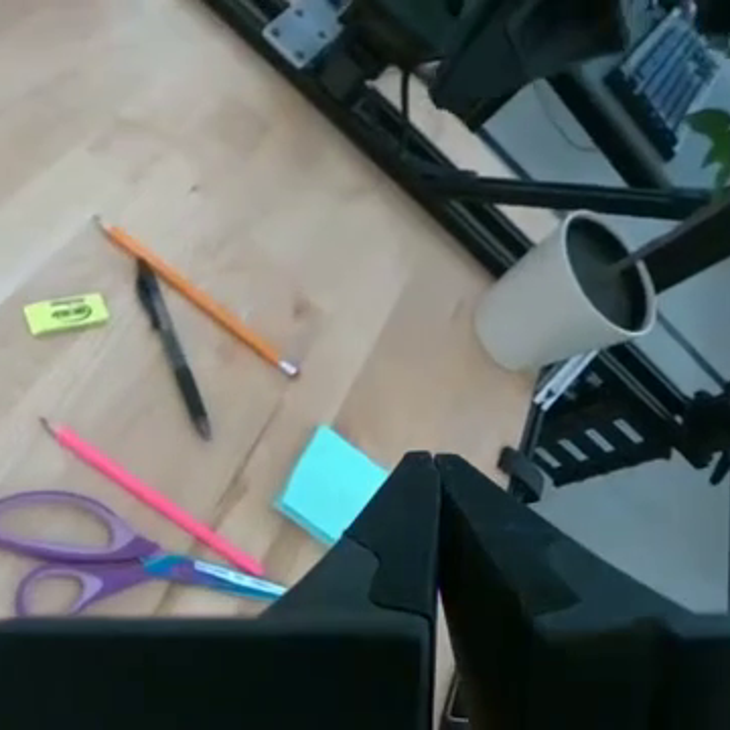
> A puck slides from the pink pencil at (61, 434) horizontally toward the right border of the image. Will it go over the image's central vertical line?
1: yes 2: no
1: yes
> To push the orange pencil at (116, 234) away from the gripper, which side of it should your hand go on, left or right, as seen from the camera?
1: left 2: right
2: right
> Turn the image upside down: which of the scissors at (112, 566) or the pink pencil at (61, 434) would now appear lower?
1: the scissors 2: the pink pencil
2: the pink pencil
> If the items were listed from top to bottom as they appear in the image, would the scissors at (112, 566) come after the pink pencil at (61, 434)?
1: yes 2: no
1: yes
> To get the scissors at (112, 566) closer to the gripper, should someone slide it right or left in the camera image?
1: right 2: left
1: right
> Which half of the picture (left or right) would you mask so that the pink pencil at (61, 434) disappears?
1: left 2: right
1: left
